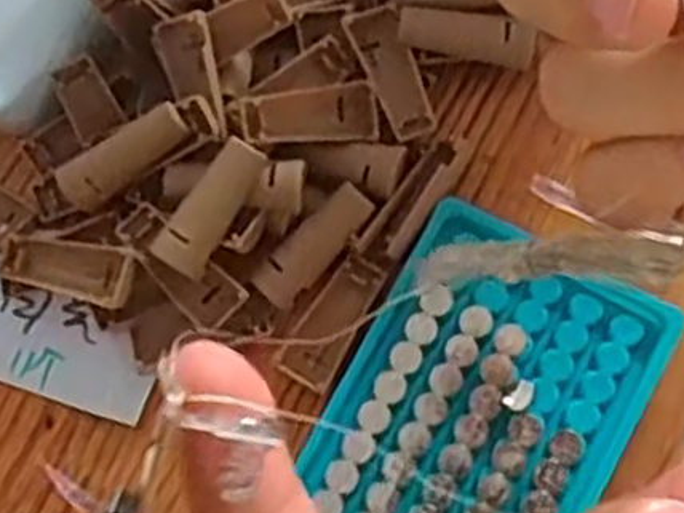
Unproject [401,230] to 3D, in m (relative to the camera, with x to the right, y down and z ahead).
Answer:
(0.022, -0.009, 0.405)

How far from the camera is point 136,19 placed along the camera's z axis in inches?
15.44

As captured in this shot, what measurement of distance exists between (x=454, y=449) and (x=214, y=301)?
9.9 cm

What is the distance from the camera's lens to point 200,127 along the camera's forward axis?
0.39 meters

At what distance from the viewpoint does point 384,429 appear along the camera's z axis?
0.39 metres

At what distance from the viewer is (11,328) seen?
41.1 cm

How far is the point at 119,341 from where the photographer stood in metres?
0.41

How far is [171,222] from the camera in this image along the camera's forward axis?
385mm

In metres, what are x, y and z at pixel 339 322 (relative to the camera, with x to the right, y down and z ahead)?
(-0.001, 0.024, 0.404)

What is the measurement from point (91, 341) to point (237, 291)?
0.06 metres

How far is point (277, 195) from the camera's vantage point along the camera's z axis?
395 millimetres

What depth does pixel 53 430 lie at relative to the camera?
403 millimetres

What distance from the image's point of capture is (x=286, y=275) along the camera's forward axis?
0.40 m

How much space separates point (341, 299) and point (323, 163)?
49mm

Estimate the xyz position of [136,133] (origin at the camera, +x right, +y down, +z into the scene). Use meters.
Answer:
(-0.071, -0.043, 0.391)

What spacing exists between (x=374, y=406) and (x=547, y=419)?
0.06 meters

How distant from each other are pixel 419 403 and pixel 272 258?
73mm

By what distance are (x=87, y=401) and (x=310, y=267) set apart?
0.306ft
